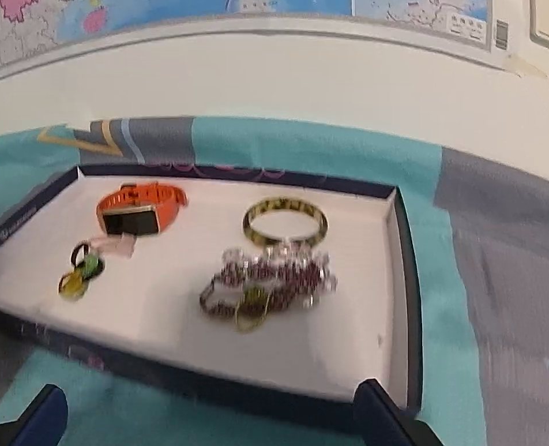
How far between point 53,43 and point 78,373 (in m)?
0.41

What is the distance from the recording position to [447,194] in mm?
324

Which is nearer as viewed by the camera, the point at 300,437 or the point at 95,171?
the point at 300,437

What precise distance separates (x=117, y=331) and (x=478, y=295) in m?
0.23

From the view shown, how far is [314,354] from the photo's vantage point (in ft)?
0.56

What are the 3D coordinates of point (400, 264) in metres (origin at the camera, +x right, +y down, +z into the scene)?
(0.081, 0.023, 0.215)

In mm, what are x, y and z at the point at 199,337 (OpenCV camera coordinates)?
(-39, 61, 177)

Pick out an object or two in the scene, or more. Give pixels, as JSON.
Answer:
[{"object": "orange smart band", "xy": [140, 213]}, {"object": "yellow-brown bangle", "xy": [285, 225]}]

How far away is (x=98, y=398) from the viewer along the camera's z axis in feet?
0.47

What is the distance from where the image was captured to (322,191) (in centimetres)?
28.0

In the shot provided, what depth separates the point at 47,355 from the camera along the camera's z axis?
160 millimetres

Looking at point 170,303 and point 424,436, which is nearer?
point 424,436

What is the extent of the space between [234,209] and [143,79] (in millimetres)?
208

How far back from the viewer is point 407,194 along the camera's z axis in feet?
1.10

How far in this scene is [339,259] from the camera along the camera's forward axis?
23.5cm

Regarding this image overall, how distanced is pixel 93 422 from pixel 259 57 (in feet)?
1.10

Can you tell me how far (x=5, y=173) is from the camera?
1.328ft

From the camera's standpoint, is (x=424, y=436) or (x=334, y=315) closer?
(x=424, y=436)
